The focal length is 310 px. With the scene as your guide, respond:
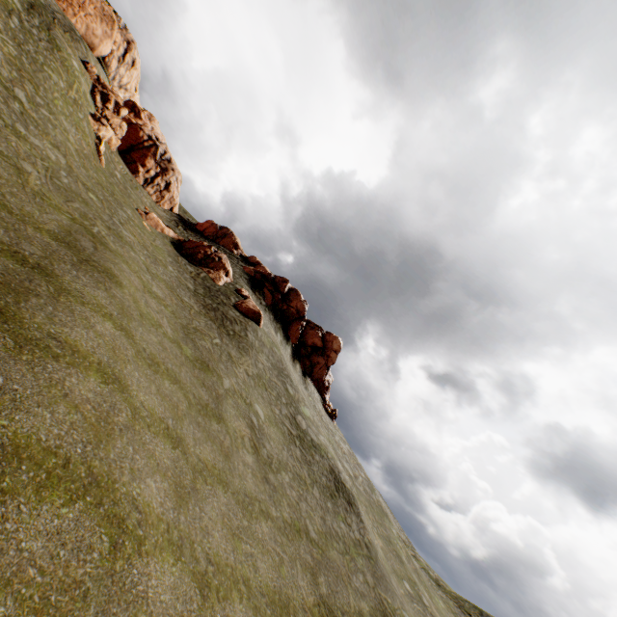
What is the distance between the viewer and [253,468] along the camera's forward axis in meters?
14.4

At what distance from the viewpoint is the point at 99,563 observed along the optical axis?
512cm

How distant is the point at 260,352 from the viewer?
25219mm

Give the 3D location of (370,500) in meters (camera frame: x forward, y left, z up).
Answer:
(31.92, -6.43, -19.90)

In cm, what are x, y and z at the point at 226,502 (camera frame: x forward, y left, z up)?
(1061, 283, -668)

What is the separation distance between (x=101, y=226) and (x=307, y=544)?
18.8 meters

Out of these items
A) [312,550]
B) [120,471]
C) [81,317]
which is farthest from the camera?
[312,550]

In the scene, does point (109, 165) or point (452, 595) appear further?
point (452, 595)

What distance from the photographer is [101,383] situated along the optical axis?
305 inches

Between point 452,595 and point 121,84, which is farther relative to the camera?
point 121,84

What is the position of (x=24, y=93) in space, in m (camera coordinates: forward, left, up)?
(17.03, 15.67, 11.84)

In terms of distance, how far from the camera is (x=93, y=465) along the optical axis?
6094 millimetres

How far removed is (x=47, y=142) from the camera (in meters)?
16.8

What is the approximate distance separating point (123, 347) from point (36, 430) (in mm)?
4833

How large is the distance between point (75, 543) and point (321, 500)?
16.5 metres

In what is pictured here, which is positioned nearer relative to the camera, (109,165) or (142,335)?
(142,335)

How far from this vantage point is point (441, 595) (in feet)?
118

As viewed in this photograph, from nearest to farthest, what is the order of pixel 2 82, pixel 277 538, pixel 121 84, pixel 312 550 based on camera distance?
pixel 277 538 < pixel 312 550 < pixel 2 82 < pixel 121 84

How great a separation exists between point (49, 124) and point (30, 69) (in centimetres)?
412

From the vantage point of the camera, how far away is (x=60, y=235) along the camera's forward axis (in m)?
11.8

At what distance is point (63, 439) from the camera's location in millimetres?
5836

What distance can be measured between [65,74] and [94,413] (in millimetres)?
27760

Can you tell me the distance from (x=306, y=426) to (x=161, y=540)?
1815 centimetres
